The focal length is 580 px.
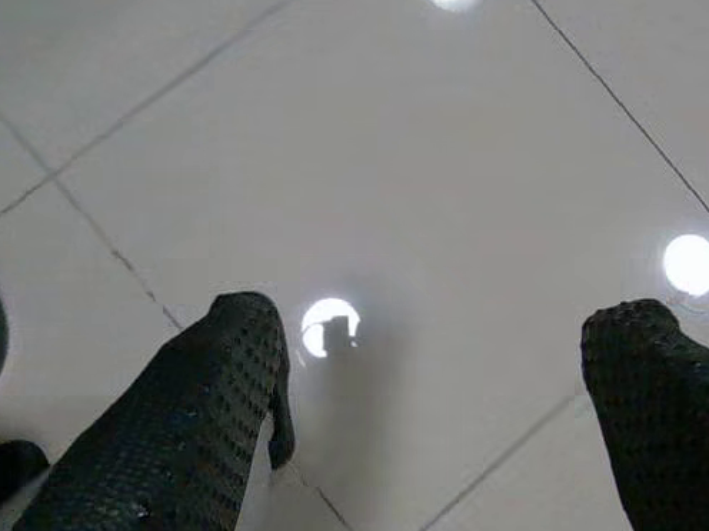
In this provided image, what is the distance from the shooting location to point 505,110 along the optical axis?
27.35 inches

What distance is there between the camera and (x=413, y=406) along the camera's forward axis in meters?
0.66

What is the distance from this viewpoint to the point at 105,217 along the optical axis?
67.7 cm

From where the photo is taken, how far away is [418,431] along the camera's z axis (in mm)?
652

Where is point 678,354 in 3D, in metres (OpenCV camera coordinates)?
(0.043, 0.012, 0.075)

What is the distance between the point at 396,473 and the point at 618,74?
547mm

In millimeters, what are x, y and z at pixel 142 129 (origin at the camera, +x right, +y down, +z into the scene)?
(-243, -157, 686)

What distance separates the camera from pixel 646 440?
76mm

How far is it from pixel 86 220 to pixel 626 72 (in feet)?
2.19

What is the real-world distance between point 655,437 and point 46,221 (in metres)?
0.72

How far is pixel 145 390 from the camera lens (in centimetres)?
7.3

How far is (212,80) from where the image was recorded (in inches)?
27.31

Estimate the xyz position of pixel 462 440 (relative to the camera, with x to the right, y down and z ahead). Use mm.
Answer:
(122, 198, 651)

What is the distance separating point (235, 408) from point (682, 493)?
57 millimetres

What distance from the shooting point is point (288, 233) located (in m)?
0.68

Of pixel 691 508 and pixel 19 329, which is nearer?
pixel 691 508

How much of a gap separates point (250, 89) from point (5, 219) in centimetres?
31.0

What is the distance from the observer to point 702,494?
0.211 ft

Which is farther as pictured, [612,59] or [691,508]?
[612,59]

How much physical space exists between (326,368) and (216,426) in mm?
599
